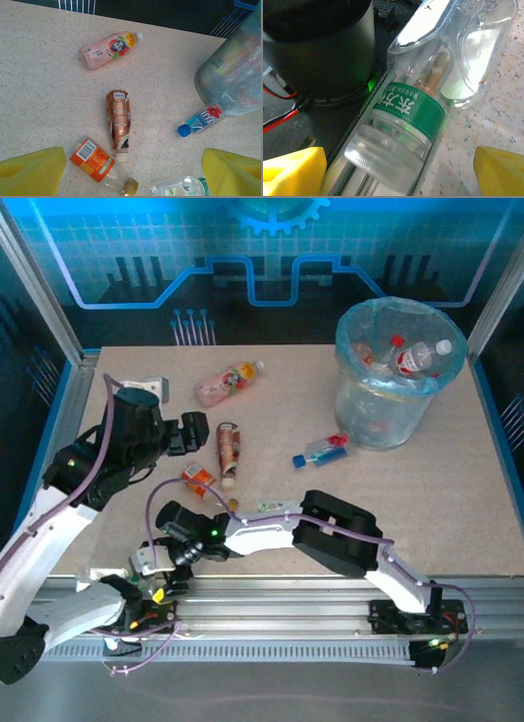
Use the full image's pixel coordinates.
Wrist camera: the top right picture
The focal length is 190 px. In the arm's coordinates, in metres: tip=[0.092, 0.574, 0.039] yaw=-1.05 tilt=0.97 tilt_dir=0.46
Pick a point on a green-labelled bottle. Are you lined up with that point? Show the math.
Green-labelled bottle: pixel (407, 114)
Where the gripper would land, going straight down: (399, 156)
Offset right in the image ≈ 0.003 m
Offset up in the image ≈ 0.019 m
Image right, in the arm's axes = (cos(yaw), sin(yaw)) = (cos(-1.05), sin(-1.05)) = (0.498, -0.867)
Image up, in the arm's axes = (-sin(yaw), cos(yaw)) = (0.867, 0.498)
Move = offset right * image right + offset up * image up = 0.003 * (0.498, -0.867) + 0.019 * (0.867, 0.498) = (0.018, 0.007) m
Goal = tip + move = (0.092, 0.574) + (0.018, 0.007) = (0.110, 0.581) m
Distance to move = sqrt(0.018^2 + 0.007^2) = 0.019 m
Lined up (within 0.02 m)? 0.019 < 0.02, so yes
